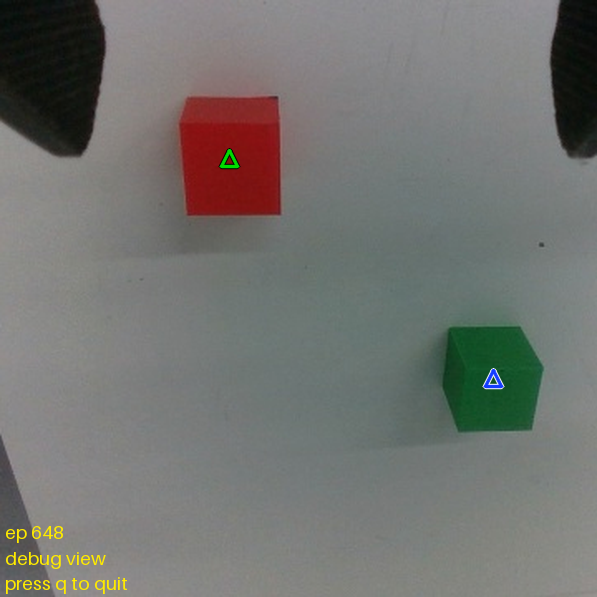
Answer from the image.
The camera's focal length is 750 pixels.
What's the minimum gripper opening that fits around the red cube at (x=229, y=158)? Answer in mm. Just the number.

48

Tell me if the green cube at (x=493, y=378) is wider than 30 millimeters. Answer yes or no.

Yes

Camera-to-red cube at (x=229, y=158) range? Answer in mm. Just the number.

373

